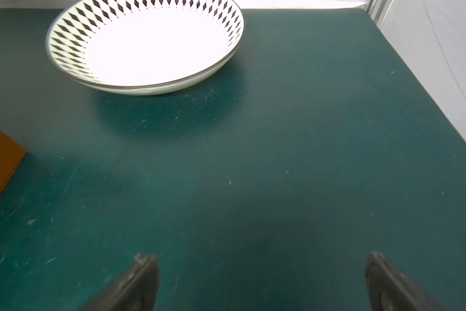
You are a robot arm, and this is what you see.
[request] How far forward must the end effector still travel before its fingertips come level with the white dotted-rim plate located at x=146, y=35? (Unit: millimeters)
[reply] The white dotted-rim plate located at x=146, y=35: 278 mm.
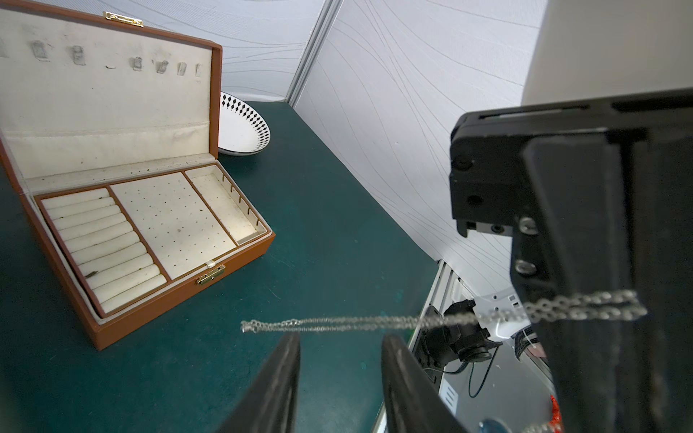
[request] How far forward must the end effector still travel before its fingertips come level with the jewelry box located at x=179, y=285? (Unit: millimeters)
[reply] The jewelry box located at x=179, y=285: 157 mm.
